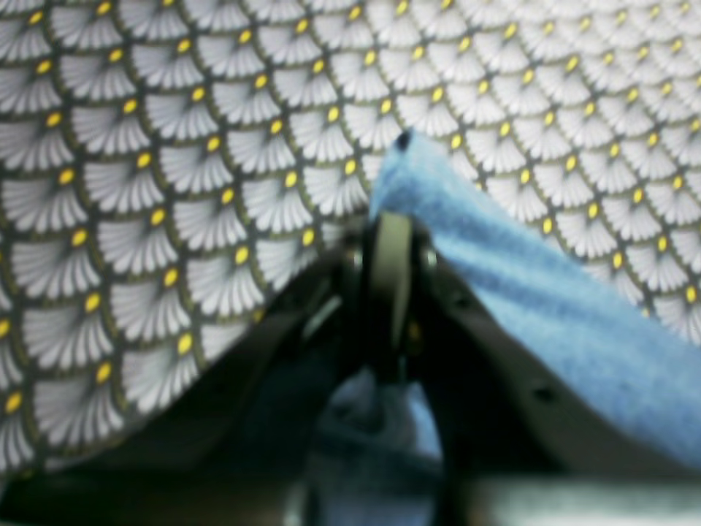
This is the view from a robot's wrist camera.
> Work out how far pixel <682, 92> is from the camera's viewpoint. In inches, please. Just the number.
8.7
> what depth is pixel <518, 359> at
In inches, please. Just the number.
2.7
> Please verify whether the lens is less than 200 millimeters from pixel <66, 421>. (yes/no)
yes
